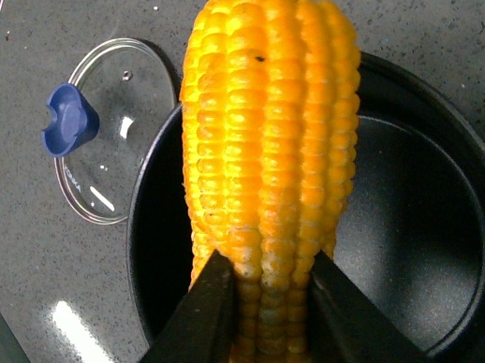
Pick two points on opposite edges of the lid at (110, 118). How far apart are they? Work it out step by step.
Actual size ≈ 17.2 cm
Edge pixels: (73, 207), (143, 42)
Size in pixels = √((143 - 73)² + (207 - 42)²) = 179 px
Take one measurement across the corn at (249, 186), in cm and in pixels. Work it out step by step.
Actual size ≈ 4.1 cm
Edge pixels: (184, 186), (351, 186)
Size in pixels = 351 - 184 = 167 px
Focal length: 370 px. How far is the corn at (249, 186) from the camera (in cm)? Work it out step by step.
Depth = focal length · actual size / size in pixels = 370 · 4.1 / 167 = 9.1 cm
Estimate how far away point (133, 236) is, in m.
0.195
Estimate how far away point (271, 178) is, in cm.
8.4
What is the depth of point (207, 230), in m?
0.090
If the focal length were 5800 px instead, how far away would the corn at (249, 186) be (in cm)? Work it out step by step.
Depth = focal length · actual size / size in pixels = 5800 · 4.1 / 167 = 142.4 cm
